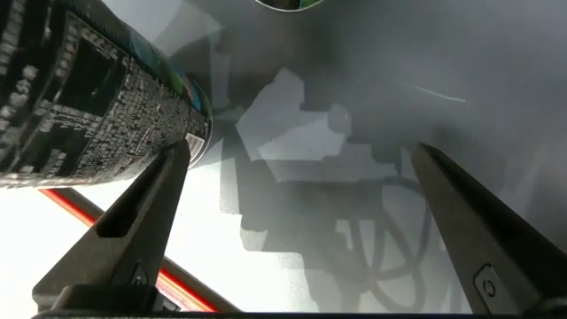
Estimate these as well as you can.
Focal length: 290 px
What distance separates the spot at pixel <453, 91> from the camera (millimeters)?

196 mm

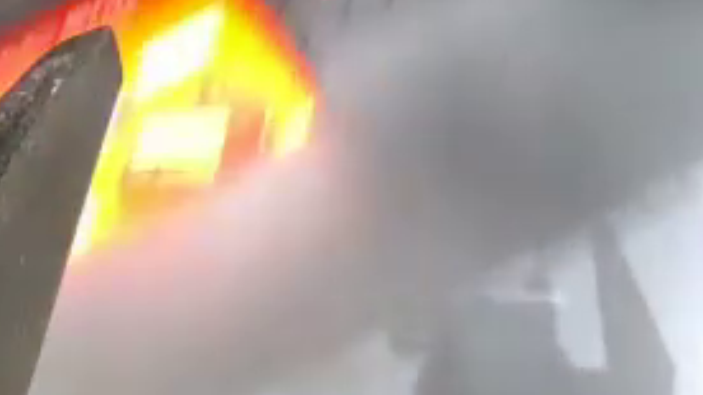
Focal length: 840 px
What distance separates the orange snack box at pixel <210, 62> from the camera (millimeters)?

336 mm

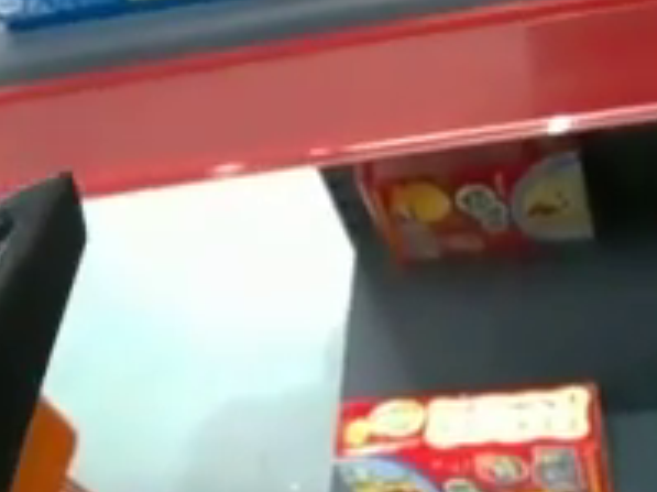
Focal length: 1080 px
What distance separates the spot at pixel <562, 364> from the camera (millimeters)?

775 mm

